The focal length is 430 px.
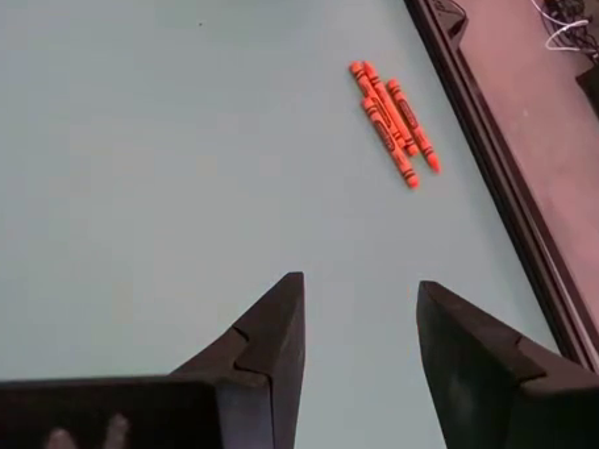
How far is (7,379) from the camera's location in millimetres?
207

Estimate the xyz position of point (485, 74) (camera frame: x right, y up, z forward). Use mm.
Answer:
(792, 640, 1762)

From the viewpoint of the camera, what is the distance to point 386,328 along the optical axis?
0.979ft

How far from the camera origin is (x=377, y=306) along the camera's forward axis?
0.30 meters

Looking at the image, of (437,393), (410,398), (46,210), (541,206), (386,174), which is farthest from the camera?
(541,206)

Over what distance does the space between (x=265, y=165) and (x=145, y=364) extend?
5.71 inches

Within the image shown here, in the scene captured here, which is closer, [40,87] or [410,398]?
[40,87]

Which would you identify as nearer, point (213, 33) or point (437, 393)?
point (437, 393)

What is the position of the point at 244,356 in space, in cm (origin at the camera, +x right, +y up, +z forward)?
(-0.8, -2.0, 6.4)

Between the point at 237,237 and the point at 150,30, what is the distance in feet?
0.50

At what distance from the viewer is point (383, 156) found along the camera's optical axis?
1.140ft

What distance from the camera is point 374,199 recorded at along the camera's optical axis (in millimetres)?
330

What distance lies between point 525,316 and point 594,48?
8.578 ft

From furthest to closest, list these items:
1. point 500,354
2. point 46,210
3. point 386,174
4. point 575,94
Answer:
point 575,94 → point 386,174 → point 46,210 → point 500,354

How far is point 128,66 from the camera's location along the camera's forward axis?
10.98 inches

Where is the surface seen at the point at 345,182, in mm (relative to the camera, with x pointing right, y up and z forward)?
(36, 32, 323)

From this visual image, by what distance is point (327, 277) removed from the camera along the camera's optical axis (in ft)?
0.96

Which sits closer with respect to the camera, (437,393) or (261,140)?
(437,393)

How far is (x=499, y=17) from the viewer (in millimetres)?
1957

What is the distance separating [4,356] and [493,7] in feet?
7.62

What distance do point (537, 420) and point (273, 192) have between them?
24.8 centimetres

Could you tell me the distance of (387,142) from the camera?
34.8 centimetres

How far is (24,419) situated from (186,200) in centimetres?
23.9
